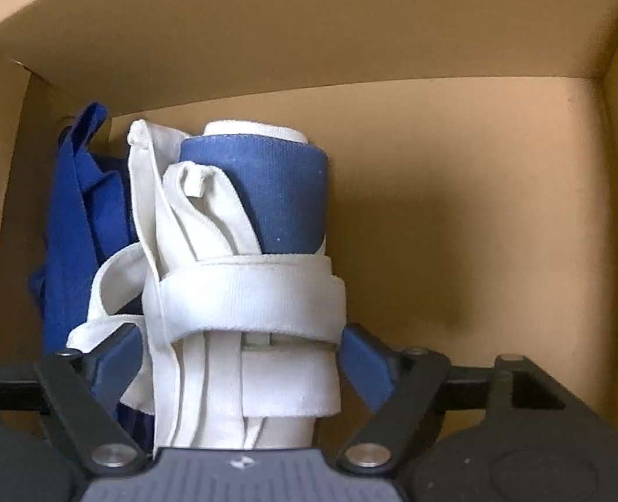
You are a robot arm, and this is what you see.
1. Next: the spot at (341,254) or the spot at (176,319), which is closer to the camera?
the spot at (176,319)
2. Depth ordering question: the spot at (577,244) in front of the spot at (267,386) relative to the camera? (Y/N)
N
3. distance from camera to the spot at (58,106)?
222 mm
